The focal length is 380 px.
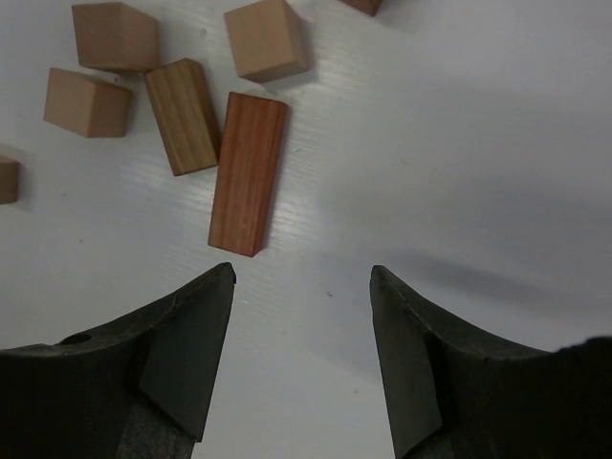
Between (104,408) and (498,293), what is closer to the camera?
(104,408)

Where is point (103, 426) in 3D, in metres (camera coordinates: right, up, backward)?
(-0.036, -0.034, -0.063)

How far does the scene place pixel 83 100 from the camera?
0.20 metres

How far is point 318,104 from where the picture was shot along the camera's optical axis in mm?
207

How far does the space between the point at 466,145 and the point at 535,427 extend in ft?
0.57

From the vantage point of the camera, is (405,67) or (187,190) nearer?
(405,67)

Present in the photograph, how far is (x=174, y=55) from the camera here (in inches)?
8.52

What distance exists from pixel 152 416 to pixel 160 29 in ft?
0.70

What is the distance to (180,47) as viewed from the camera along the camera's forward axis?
8.44 inches

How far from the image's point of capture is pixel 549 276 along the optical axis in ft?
0.67

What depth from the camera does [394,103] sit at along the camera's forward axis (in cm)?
19.9

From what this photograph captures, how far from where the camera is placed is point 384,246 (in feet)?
0.71

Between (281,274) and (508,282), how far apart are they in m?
0.13

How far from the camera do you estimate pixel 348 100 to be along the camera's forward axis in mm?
203

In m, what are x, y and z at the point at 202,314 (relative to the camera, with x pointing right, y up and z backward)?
(-0.033, -0.026, -0.111)

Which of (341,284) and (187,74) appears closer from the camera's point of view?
(187,74)

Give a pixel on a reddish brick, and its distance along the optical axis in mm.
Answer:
(249,173), 208 mm

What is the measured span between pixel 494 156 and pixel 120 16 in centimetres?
20.4
